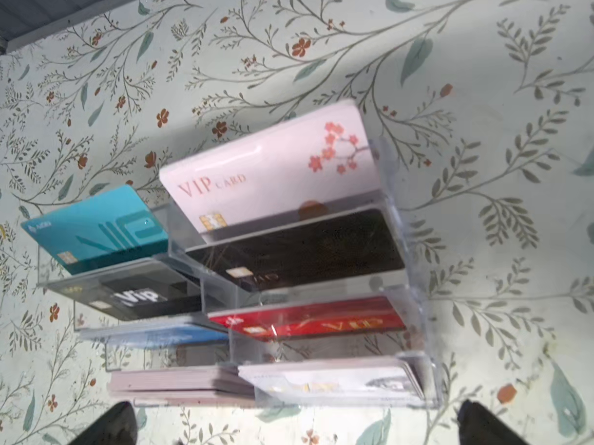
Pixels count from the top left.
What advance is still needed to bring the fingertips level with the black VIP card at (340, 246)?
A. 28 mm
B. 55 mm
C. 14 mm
B. 55 mm
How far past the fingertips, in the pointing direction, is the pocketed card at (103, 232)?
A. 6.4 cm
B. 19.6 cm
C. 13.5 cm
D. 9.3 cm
D. 9.3 cm
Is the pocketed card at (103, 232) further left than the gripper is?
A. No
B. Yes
B. Yes
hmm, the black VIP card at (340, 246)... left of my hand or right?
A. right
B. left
A. right
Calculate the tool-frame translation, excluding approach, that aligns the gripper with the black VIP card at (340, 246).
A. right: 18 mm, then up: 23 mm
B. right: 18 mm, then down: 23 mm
A. right: 18 mm, then up: 23 mm
